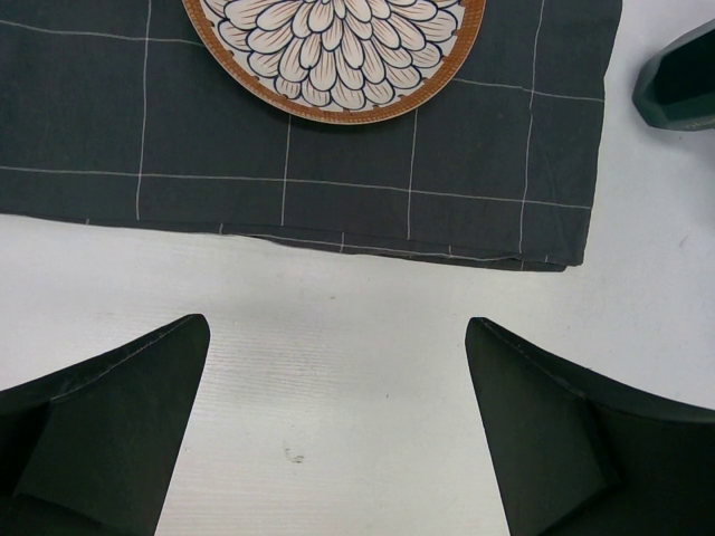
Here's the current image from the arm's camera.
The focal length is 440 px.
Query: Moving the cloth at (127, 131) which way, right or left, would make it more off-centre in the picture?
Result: left
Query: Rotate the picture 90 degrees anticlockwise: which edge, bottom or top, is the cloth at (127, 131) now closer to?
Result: bottom
